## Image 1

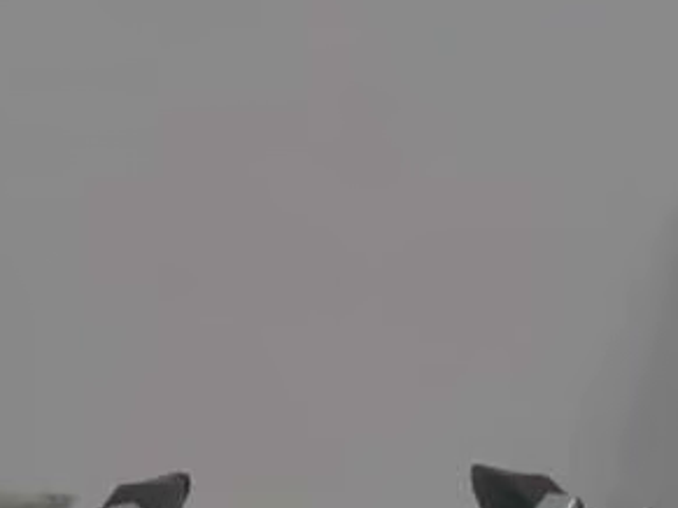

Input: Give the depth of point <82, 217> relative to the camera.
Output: 25.7 in.
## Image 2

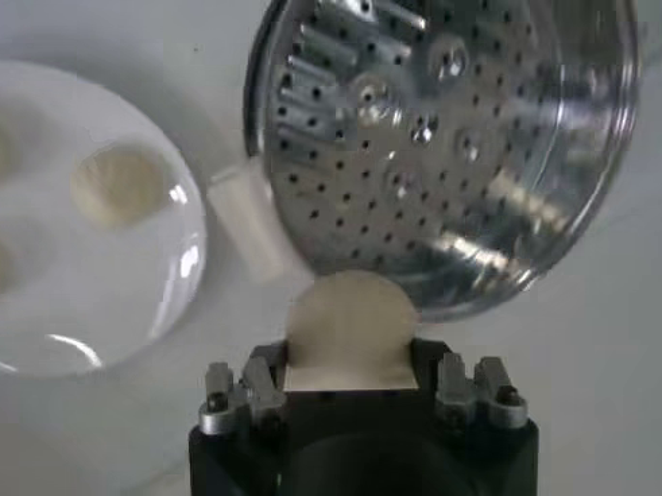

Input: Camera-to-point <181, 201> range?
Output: 18.5 in.
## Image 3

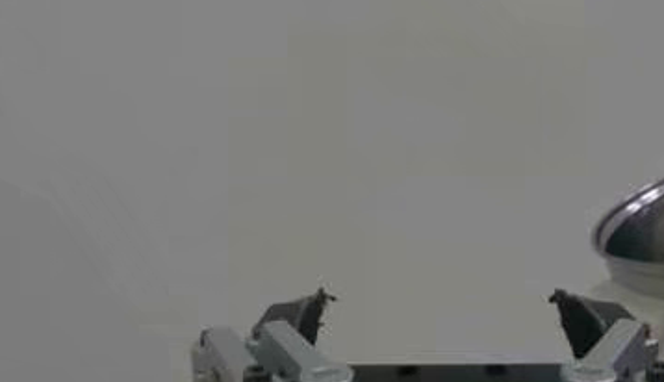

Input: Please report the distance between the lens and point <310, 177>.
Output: 24.7 in.
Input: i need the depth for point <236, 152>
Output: 24.8 in.
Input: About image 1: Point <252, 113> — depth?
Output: 27.3 in.
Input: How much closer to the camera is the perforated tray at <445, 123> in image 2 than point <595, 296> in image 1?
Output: 12.4 in.
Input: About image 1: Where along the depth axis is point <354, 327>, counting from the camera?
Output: 26.0 in.
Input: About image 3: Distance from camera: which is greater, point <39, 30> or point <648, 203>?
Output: Point <39, 30>.
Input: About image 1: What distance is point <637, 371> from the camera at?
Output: 27.1 in.
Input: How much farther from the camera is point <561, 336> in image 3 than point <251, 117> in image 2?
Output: 12.3 in.
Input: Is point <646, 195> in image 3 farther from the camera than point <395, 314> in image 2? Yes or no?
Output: Yes.
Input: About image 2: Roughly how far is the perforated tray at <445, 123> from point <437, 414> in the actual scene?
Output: 11.4 in.
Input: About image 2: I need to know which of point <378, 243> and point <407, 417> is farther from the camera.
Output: Point <378, 243>.
